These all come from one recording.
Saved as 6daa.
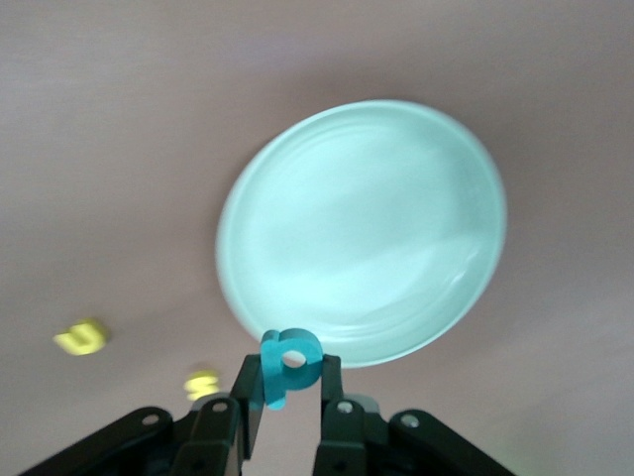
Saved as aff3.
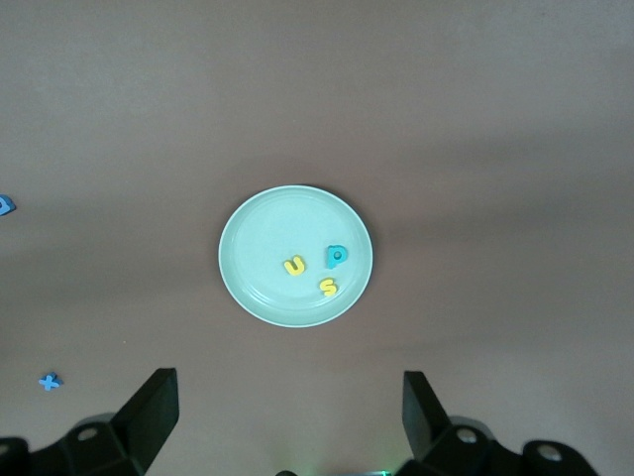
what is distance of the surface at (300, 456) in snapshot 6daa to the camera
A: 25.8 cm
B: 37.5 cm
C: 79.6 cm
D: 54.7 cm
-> B
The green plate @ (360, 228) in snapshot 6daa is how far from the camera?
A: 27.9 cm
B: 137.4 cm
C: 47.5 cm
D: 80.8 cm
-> A
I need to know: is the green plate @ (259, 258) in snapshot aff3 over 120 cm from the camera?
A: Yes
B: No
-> B
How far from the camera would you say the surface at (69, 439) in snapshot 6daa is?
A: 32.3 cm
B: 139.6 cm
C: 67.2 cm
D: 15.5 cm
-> A
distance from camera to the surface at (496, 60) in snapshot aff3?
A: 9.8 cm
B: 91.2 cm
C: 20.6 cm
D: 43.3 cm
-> D
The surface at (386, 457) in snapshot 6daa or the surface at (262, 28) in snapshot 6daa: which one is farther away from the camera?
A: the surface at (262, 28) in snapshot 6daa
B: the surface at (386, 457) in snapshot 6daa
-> A
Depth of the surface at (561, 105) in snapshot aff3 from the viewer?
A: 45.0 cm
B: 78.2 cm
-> A
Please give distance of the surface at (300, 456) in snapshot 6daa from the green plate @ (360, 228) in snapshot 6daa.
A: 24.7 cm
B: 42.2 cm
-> A
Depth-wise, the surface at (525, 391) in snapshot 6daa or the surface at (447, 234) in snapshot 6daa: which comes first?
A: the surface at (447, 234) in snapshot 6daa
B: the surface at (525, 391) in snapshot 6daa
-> A
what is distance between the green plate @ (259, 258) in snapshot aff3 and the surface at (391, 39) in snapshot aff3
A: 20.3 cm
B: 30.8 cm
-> B
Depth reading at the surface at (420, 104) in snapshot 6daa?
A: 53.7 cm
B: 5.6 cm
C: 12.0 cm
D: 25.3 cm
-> D
